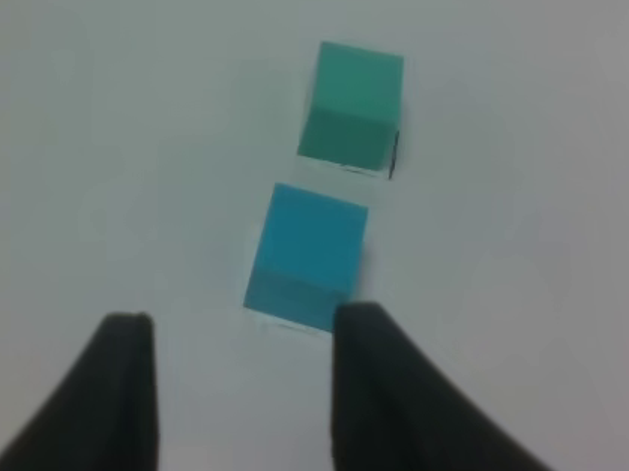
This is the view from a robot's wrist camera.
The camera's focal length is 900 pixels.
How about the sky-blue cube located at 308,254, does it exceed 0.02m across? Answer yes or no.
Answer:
yes
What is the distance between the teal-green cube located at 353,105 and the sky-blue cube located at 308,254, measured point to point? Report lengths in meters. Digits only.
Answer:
0.082
